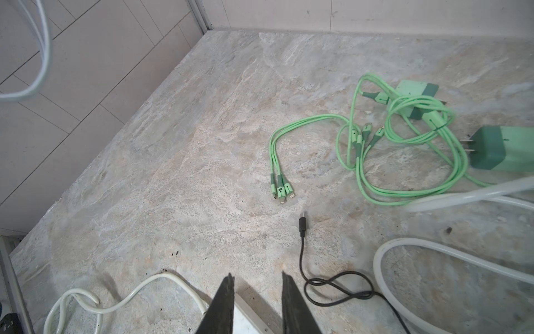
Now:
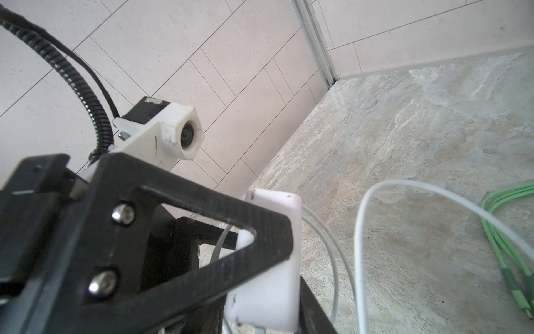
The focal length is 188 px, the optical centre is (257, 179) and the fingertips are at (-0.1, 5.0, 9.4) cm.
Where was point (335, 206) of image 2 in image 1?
[190, 148]
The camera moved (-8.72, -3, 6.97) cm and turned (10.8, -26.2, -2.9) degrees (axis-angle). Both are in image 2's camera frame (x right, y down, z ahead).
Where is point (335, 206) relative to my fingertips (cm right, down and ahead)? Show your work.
Match in image 1: (190, 148)
Lens distortion: small
Corrected for the turn = (190, 148) rotated by (-10.8, 26.2, 2.9) degrees = (280, 184)
Parallax in x = 280 - 335 = -55 px
Pixels from centre = 280 - 257 = 23 px
Depth = (focal length * move right - pixels from centre * move ahead) / parallax = (188 * (-8.72) - 23 * 6.97) / (-55) = (-1639.36 - 160.31) / (-55) = -1799.67 / (-55) = 32.7 cm
Right of the camera ≈ 13.6 cm
Down from the camera ≈ 4.3 cm
Offset = (right, down, depth) - fingertips = (13.6, 4.3, 32.7) - (-0.1, 5.0, 9.4) = (13.7, -0.7, 23.3) cm
Between the fingers? no
